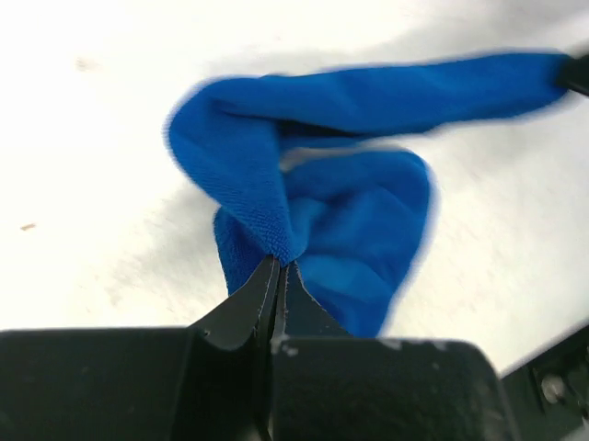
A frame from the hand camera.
Estimate how far from the lens the spot at pixel (293, 35) is. Answer in cm. Round it. Spell it out. Answer: Thirty centimetres
Say whether the spot at pixel (153, 226) sits closer to the lens than the spot at pixel (469, 245) does. Write 1 for yes and 0 for no. Answer: 1
Check which of the spot at pixel (276, 123) and the spot at pixel (582, 247) is farther from the camera. Answer: The spot at pixel (582, 247)
Depth to the spot at pixel (80, 322), please. Answer in cm. Round it. Spell it out. Answer: Twenty-nine centimetres
